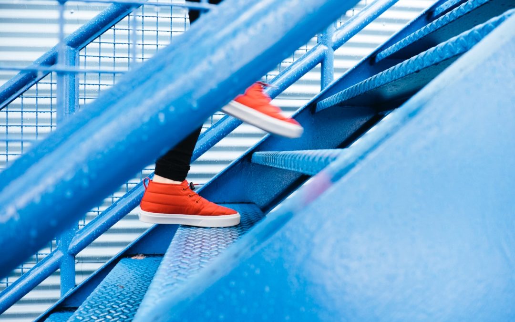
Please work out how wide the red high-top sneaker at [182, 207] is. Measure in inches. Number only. 4.7
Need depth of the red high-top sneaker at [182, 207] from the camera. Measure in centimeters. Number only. 137.1
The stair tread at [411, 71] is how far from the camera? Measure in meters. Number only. 1.223
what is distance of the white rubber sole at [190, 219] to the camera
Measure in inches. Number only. 54.4
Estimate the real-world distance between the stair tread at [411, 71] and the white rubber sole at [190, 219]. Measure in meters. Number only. 0.703
